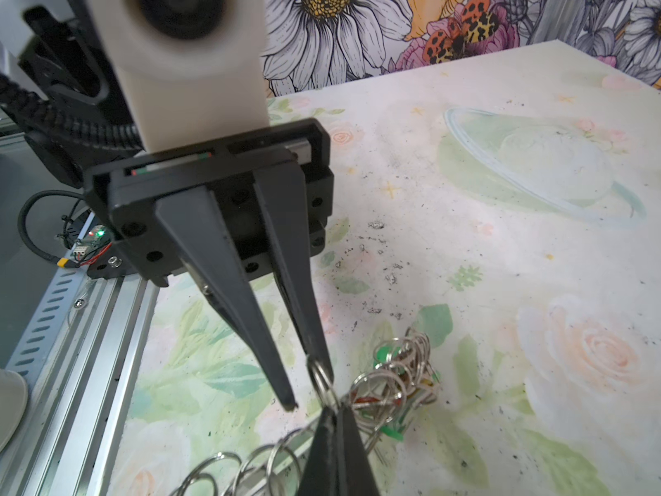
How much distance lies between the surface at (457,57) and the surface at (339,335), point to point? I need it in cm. 64.1 centimeters
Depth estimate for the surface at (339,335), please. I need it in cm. 24.0 centimeters
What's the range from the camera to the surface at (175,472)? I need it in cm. 19.4 centimeters
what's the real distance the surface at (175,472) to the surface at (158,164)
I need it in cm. 20.3 centimeters
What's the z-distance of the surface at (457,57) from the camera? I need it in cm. 60.9 centimeters
